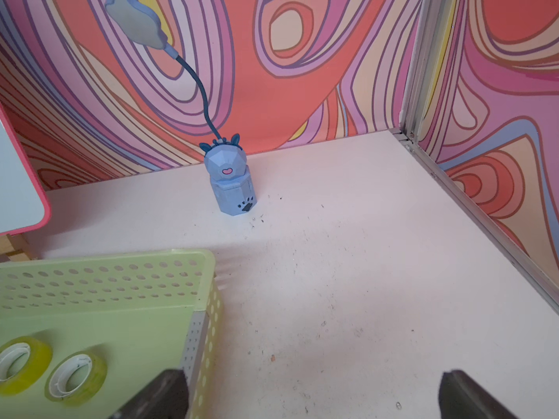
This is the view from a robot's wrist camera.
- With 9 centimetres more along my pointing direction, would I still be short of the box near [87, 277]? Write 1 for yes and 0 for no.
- 1
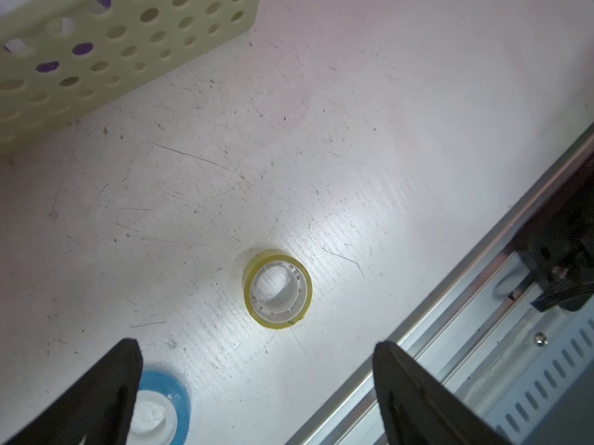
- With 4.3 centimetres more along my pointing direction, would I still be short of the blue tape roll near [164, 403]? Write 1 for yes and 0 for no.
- 0
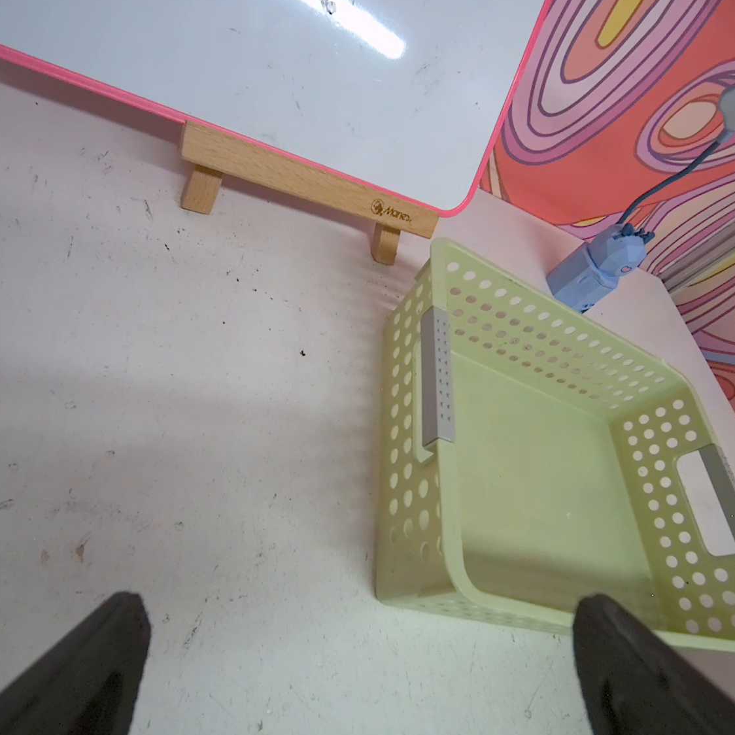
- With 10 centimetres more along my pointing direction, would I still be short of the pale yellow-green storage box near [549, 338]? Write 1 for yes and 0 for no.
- 1
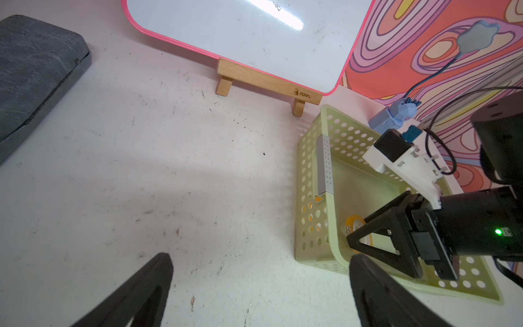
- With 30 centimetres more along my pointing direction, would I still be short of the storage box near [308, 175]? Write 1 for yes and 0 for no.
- 0
